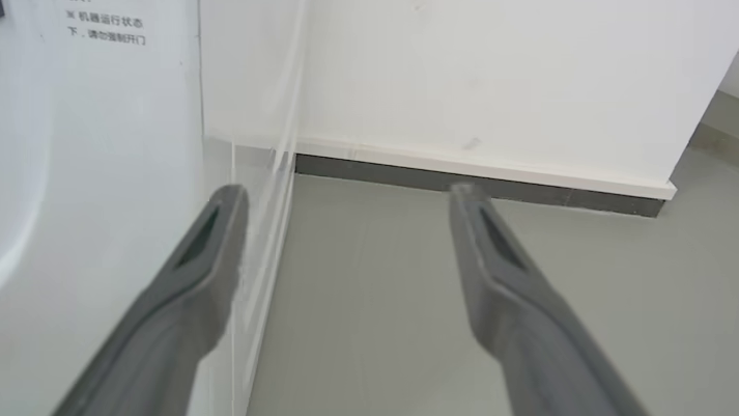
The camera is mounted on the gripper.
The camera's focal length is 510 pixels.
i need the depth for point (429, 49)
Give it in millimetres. 814 mm.
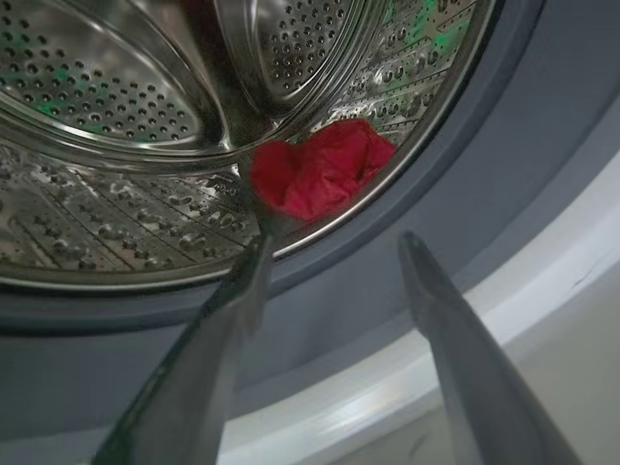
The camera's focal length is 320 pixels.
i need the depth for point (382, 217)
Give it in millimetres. 216 mm.
